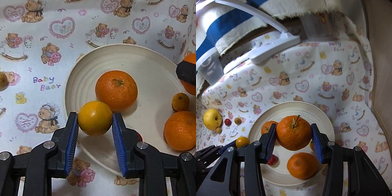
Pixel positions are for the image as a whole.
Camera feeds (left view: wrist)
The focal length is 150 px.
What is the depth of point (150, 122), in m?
0.18
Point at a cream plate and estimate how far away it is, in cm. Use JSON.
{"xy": [143, 54], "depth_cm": 23.7}
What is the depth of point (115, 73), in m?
0.17
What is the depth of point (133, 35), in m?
0.24
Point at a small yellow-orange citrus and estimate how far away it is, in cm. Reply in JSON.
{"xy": [95, 121], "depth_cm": 10.8}
